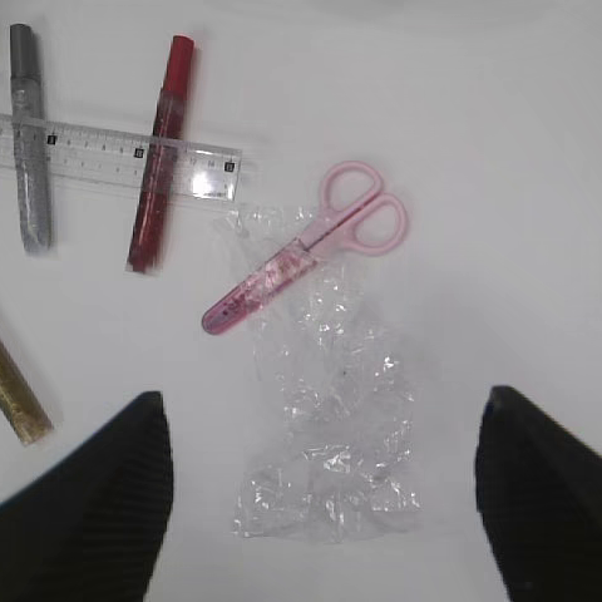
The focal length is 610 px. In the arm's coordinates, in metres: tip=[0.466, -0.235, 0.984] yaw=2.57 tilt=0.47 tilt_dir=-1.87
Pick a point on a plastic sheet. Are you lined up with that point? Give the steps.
Plastic sheet: at (332, 482)
Going straight down, the gripper lands at: (365, 335)
Gap right in the image ≈ -0.017 m
Gap up in the image ≈ -0.074 m
Image right, in the arm's axes = (cos(yaw), sin(yaw)) = (cos(2.57), sin(2.57)) = (-0.841, 0.541)
Image up, in the arm's axes = (-sin(yaw), cos(yaw)) = (-0.541, -0.841)
Move = gap right × image right + gap up × image up = -0.017 × (-0.841, 0.541) + (-0.074) × (-0.541, -0.841) = (0.054, 0.053) m
Target = tip + move = (0.466, -0.235) + (0.054, 0.053) = (0.520, -0.182) m
Distance to move = √(0.054² + 0.053²) = 0.076 m
Lined up (within 0.02 m)? 0.076 ≥ 0.02, so no
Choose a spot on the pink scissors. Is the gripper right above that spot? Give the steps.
Pink scissors: at (332, 231)
Going straight down, the gripper lands at: (365, 335)
Gap right in the image ≈ -0.016 m
Gap up in the image ≈ 0.055 m
Image right, in the arm's axes = (cos(yaw), sin(yaw)) = (cos(2.57), sin(2.57)) = (-0.841, 0.541)
Image up, in the arm's axes = (-sin(yaw), cos(yaw)) = (-0.541, -0.841)
Move = gap right × image right + gap up × image up = -0.016 × (-0.841, 0.541) + 0.055 × (-0.541, -0.841) = (-0.016, -0.055) m
Target = tip + move = (0.466, -0.235) + (-0.016, -0.055) = (0.450, -0.290) m
Distance to move = √((-0.016)² + (-0.055)²) = 0.057 m
Lined up (within 0.02 m)? 0.057 ≥ 0.02, so no
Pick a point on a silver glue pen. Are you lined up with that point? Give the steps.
Silver glue pen: at (26, 75)
Going straight down, the gripper lands at: (365, 335)
Gap right in the image ≈ -0.186 m
Gap up in the image ≈ 0.145 m
Image right, in the arm's axes = (cos(yaw), sin(yaw)) = (cos(2.57), sin(2.57)) = (-0.841, 0.541)
Image up, in the arm's axes = (-sin(yaw), cos(yaw)) = (-0.541, -0.841)
Move = gap right × image right + gap up × image up = -0.186 × (-0.841, 0.541) + 0.145 × (-0.541, -0.841) = (0.078, -0.223) m
Target = tip + move = (0.466, -0.235) + (0.078, -0.223) = (0.544, -0.458) m
Distance to move = √(0.078² + (-0.223)²) = 0.236 m
Lined up (within 0.02 m)? 0.236 ≥ 0.02, so no
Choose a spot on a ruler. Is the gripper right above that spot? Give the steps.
Ruler: at (104, 157)
Going straight down, the gripper lands at: (365, 335)
Gap right in the image ≈ -0.138 m
Gap up in the image ≈ 0.096 m
Image right, in the arm's axes = (cos(yaw), sin(yaw)) = (cos(2.57), sin(2.57)) = (-0.841, 0.541)
Image up, in the arm's axes = (-sin(yaw), cos(yaw)) = (-0.541, -0.841)
Move = gap right × image right + gap up × image up = -0.138 × (-0.841, 0.541) + 0.096 × (-0.541, -0.841) = (0.064, -0.155) m
Target = tip + move = (0.466, -0.235) + (0.064, -0.155) = (0.530, -0.390) m
Distance to move = √(0.064² + (-0.155)²) = 0.168 m
Lined up (within 0.02 m)? 0.168 ≥ 0.02, so no
